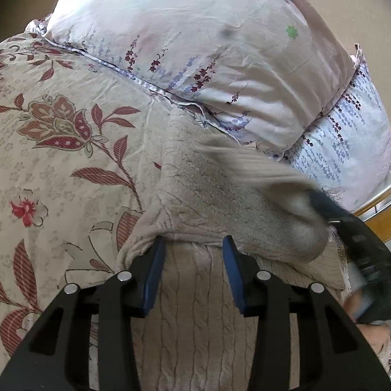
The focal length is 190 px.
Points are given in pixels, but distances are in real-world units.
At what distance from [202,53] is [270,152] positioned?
21.1 centimetres

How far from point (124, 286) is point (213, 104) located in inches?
10.01

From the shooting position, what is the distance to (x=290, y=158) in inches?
14.46

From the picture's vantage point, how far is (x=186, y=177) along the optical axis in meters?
0.147

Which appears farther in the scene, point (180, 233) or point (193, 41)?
point (193, 41)

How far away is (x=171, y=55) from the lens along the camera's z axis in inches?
7.26

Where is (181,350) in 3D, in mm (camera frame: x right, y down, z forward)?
(-8, 96, 85)

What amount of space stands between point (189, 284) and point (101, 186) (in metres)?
0.093

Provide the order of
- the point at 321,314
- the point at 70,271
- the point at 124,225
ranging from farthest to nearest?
the point at 124,225 > the point at 70,271 > the point at 321,314

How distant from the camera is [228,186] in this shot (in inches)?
6.60

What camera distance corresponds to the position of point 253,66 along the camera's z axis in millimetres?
196

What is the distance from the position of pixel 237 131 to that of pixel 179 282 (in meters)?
0.248

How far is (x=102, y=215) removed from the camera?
0.112 metres

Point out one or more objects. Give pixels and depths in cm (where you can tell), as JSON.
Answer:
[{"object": "floral bedspread", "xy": [44, 156], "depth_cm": 9.9}, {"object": "cream cable-knit sweater", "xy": [200, 193]}]

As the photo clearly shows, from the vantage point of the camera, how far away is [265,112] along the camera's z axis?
0.829 ft

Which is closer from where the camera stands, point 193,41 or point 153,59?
point 193,41

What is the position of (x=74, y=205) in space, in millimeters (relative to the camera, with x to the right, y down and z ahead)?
(-77, 7, 101)

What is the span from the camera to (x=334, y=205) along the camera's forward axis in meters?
0.136
